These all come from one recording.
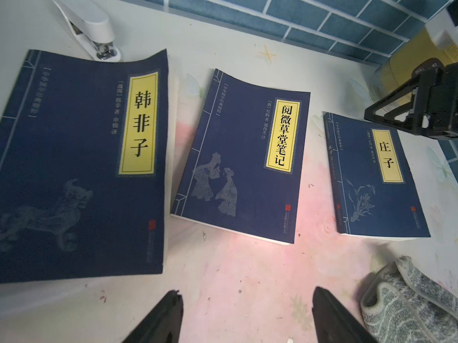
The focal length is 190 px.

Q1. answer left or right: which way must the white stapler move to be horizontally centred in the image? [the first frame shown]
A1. Right

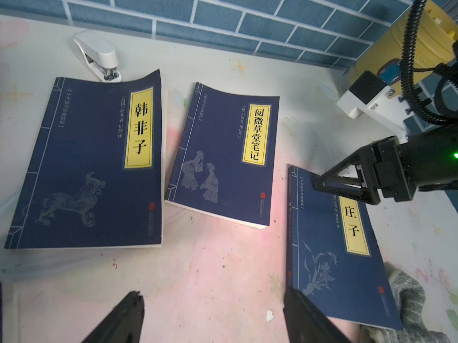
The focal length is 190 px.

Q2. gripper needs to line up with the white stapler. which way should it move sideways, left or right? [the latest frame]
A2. Left

